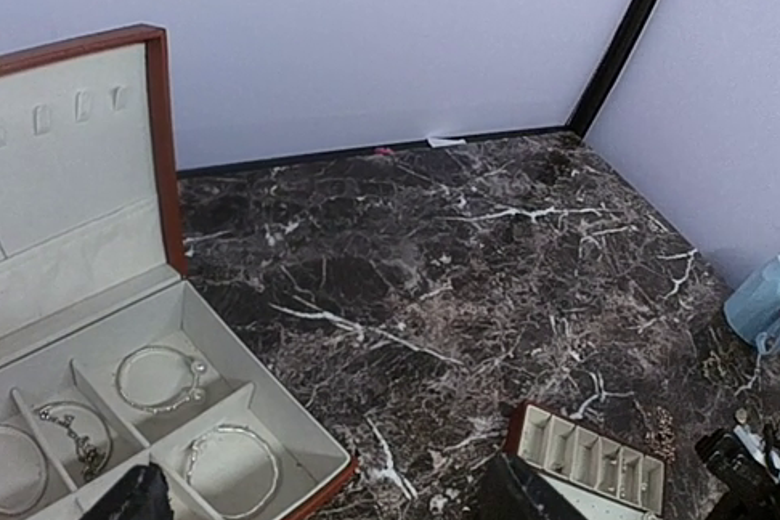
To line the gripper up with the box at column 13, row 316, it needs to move 190 mm to the left.
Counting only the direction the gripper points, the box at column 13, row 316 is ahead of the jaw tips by 181 mm.
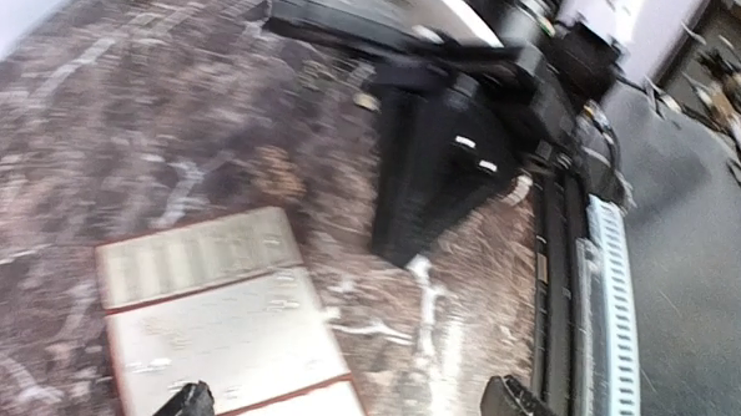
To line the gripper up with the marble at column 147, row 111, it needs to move 212 mm to the left.
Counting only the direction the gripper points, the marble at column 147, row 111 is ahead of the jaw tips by 352 mm.
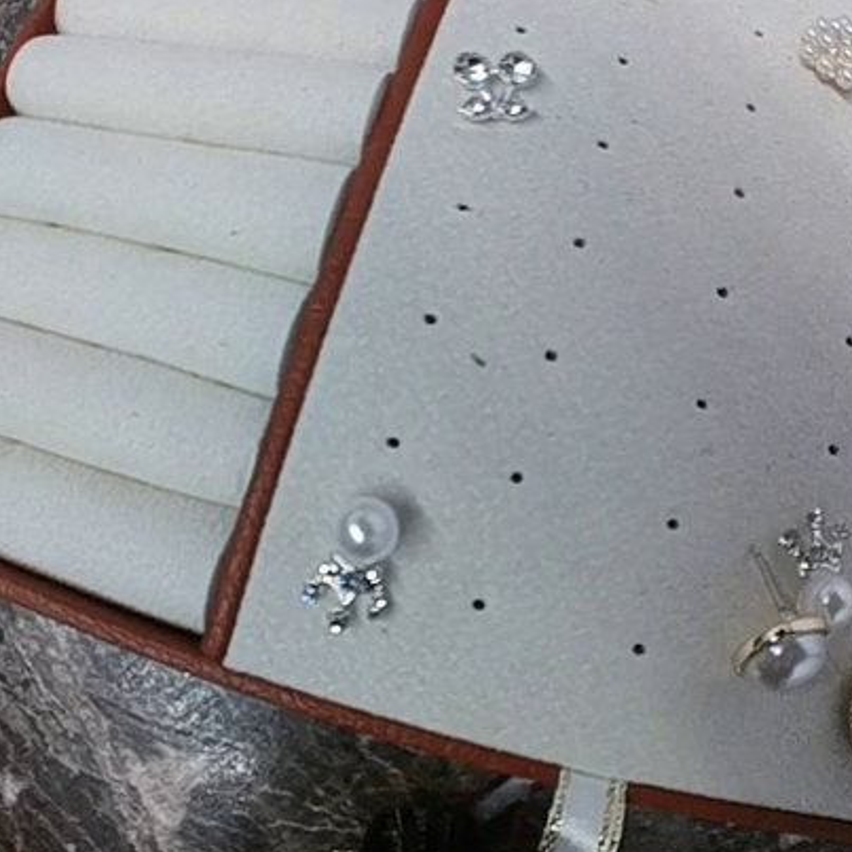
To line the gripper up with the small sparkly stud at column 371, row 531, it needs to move 5 mm to the left.
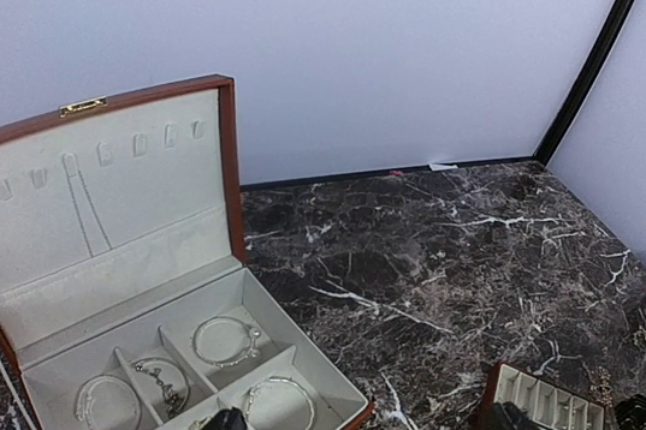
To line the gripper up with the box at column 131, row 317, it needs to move 188 mm to the left.
